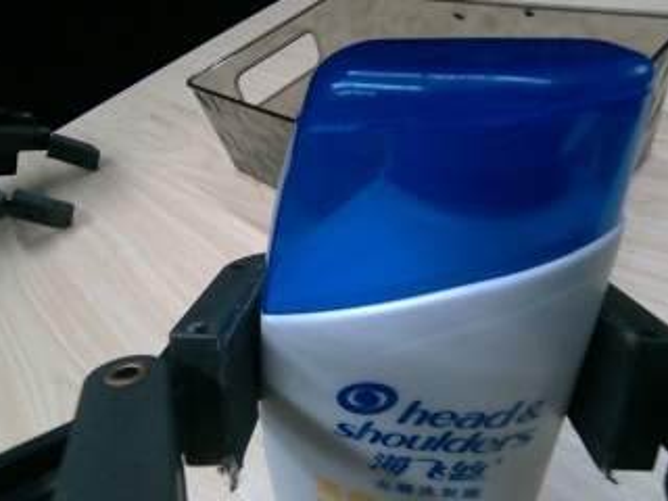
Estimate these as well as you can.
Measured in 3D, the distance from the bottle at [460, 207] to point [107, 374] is 5.5 centimetres.
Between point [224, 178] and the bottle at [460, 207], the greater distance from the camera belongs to point [224, 178].
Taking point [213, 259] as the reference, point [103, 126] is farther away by 20.6 centimetres.
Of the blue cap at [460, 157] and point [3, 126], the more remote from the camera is point [3, 126].
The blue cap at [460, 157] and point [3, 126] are 45.7 centimetres apart.
